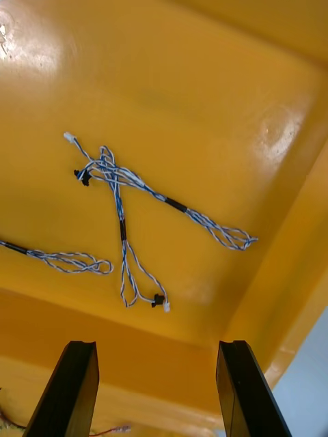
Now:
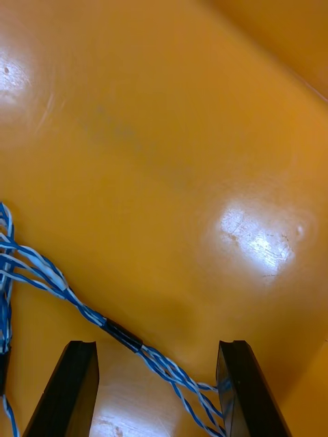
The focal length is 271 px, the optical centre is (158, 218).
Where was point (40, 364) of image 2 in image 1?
[139, 224]
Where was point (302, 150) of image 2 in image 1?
[262, 82]
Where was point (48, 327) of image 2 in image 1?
[140, 205]
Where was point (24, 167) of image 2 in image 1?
[113, 128]
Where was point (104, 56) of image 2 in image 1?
[139, 59]
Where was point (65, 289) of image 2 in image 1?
[144, 185]
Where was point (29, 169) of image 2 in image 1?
[115, 129]
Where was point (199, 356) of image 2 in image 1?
[219, 211]
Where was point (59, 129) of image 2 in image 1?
[125, 105]
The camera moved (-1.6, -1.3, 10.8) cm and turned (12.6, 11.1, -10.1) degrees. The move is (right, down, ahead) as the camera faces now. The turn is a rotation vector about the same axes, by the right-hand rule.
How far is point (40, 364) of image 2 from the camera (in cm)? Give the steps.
Same point in image 1: (139, 224)
Lens distortion: small
With the camera's turn undone = (139, 224) rotated by (-12.6, -11.1, 10.1) degrees = (77, 277)
Parallax in y = 277 − 364 = -87 px
Pixels from centre = 277 − 218 = 59 px
Depth = (focal length × move down − pixels from centre × move ahead) / parallax = (271 × (-1.3) − 59 × 10.8) / (-87) = (-352.3 − 637.2) / (-87) = -989.5 / (-87) = 11.4 cm
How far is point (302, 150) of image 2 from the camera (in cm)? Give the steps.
Same point in image 1: (262, 82)
Lens distortion: small
With the camera's turn undone = (262, 82) rotated by (-12.6, -11.1, 10.1) degrees = (215, 168)
Parallax in x = 215 − 302 = -87 px
Pixels from centre = 215 − 158 = 57 px
Depth = (focal length × move right − pixels from centre × move ahead) / parallax = (271 × (-1.6) − 57 × 10.8) / (-87) = (-433.6 − 615.6) / (-87) = -1049.2 / (-87) = 12.1 cm
